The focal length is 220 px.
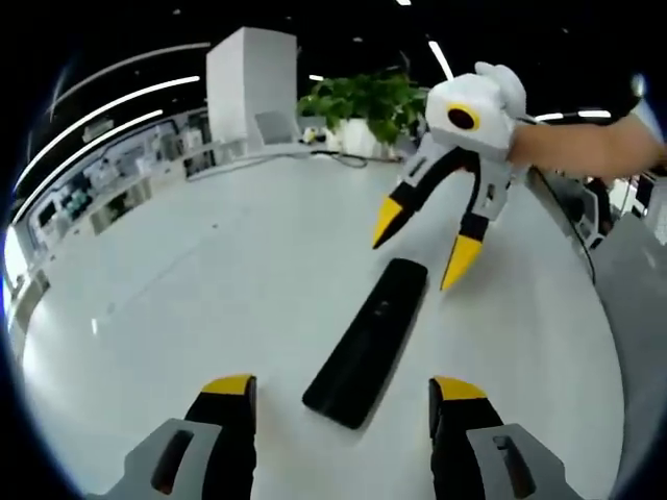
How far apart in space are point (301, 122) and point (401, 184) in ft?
3.72

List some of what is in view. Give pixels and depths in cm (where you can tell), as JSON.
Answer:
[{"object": "white round table", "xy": [188, 292], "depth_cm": 19.3}, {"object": "long black remote control", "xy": [367, 340], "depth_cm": 14.4}, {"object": "potted green plant", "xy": [365, 104], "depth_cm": 46.0}, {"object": "white pillar", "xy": [250, 78]}]

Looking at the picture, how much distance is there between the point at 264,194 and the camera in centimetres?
39.3

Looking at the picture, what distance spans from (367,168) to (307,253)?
390 millimetres

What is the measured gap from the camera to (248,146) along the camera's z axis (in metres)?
2.34

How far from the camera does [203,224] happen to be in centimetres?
31.1

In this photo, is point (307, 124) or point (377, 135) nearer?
point (377, 135)

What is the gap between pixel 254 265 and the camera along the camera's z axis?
22.5 cm

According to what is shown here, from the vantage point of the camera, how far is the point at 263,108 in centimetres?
220.7

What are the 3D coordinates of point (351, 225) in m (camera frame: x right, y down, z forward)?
(0.008, -0.058, 0.286)

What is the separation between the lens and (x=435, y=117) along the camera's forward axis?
0.15 m

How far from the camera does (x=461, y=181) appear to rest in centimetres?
48.7

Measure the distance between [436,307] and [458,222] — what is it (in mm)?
187

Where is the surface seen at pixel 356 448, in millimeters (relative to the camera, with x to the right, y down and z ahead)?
(7, 103, 97)

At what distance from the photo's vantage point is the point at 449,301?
0.18m

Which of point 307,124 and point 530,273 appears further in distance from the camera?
point 307,124

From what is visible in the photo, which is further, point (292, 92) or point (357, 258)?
point (292, 92)

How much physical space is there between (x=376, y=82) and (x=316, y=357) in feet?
2.21
